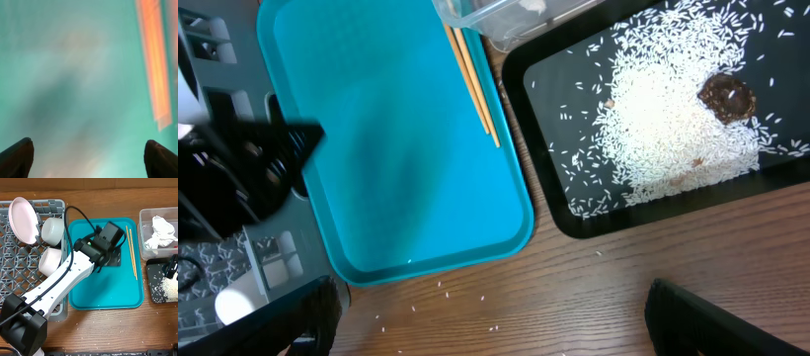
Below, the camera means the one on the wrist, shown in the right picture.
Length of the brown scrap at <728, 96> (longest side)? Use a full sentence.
The estimate for the length of the brown scrap at <728, 96> is 4.4 cm.
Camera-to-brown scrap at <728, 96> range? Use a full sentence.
Seen from the camera, the brown scrap at <728, 96> lies at a depth of 25.4 cm.
